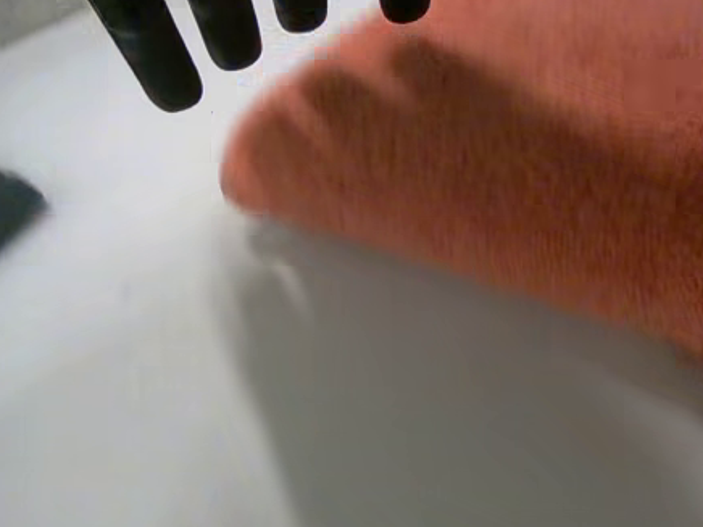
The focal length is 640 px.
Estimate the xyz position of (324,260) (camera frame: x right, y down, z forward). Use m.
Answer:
(-0.008, -0.001, 0.213)

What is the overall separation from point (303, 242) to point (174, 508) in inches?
3.68

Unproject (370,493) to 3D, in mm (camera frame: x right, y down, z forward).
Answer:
(5, 55, 153)

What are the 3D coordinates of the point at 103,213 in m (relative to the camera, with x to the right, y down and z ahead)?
(-0.107, -0.022, 0.288)

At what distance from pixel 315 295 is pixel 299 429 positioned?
0.046m

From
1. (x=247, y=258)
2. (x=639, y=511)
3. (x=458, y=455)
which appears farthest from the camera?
(x=247, y=258)

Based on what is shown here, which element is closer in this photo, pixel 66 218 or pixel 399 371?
pixel 399 371

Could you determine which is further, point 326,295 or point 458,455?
point 326,295

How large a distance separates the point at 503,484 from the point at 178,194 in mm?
189

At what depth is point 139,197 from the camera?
287mm

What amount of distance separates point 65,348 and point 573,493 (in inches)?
6.78

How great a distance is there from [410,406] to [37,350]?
0.459ft

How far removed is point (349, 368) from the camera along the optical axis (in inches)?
7.05

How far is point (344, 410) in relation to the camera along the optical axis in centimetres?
17.0

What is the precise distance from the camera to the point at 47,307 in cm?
24.8

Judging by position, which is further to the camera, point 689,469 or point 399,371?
point 399,371

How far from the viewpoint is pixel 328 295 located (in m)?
0.200

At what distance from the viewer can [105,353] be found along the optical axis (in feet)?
0.710

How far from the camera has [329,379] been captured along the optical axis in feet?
0.584

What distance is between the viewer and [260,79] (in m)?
0.337

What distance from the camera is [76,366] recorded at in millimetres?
217

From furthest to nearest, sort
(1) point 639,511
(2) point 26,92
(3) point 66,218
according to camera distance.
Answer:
1. (2) point 26,92
2. (3) point 66,218
3. (1) point 639,511

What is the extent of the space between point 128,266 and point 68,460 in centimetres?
8.1
